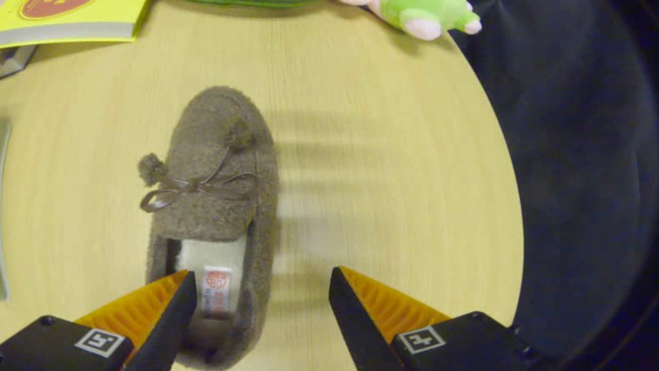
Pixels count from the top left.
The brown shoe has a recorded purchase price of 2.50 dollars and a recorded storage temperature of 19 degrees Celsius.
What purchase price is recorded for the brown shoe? 2.50 dollars
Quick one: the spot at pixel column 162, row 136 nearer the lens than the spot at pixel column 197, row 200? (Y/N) N.
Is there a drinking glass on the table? No, there isn't
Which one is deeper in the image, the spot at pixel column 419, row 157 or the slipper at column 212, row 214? spot at pixel column 419, row 157
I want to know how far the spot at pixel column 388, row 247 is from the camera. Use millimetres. 246
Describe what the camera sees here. A brown fuzzy slip-on shoe with a bow rests on a light wooden table, between two black and orange gripper fingers. A yellow item with a red design is at the upper left, and a green and pink toy is near the top edge. Dark material fills the area to the right of the table.
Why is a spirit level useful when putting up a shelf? Its bubble shows whether the shelf is sitting flat or tilting to one side.
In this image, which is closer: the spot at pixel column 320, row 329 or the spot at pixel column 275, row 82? spot at pixel column 320, row 329
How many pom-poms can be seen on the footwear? Two pom-poms
